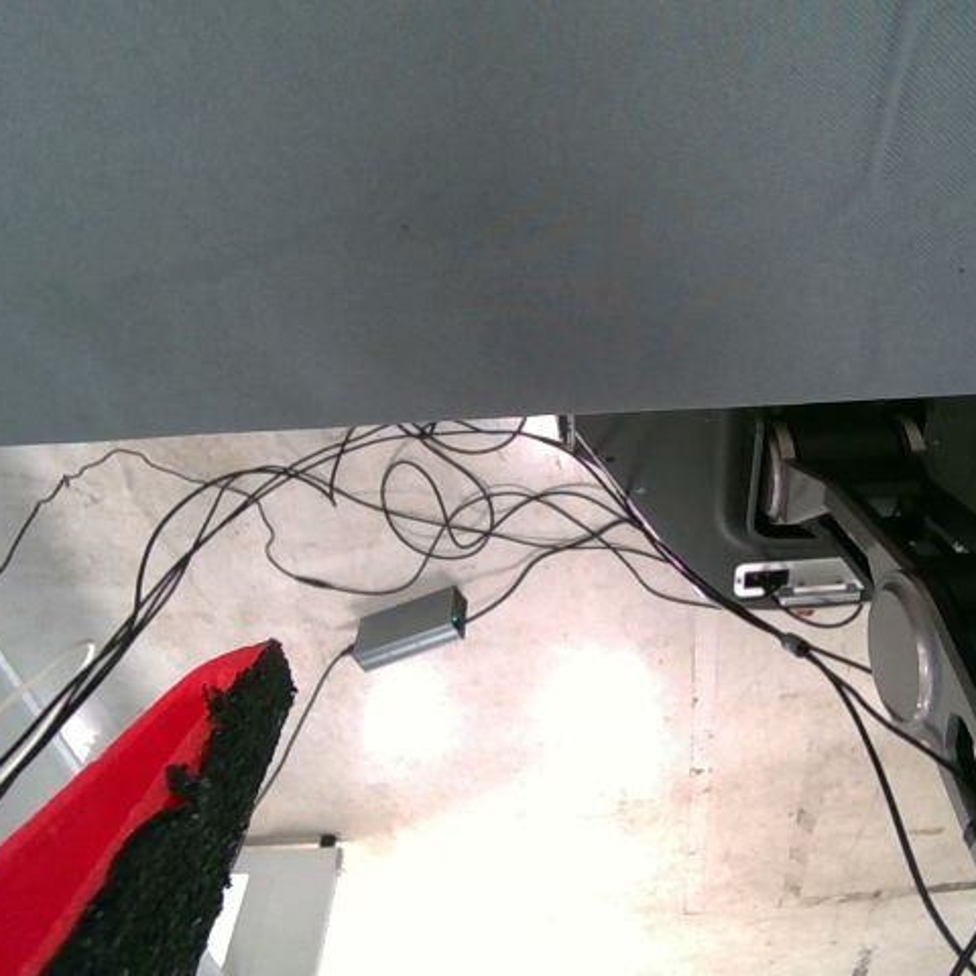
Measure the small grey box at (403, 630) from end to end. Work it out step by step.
Real size ≈ 21.8 cm
Edge pixels: (354, 648), (463, 609)
Apparent size = √((463 - 354)² + (648 - 609)²) = 116 px
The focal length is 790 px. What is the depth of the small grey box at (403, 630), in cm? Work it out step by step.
Distance from the camera = focal length · real size / apparent size = 790 · 21.8 / 116 = 148.5 cm
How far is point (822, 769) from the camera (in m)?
1.855
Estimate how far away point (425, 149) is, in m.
0.201
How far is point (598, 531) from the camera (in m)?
1.407
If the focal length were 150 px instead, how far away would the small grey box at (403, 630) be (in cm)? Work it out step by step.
Distance from the camera = focal length · real size / apparent size = 150 · 21.8 / 116 = 28.2 cm
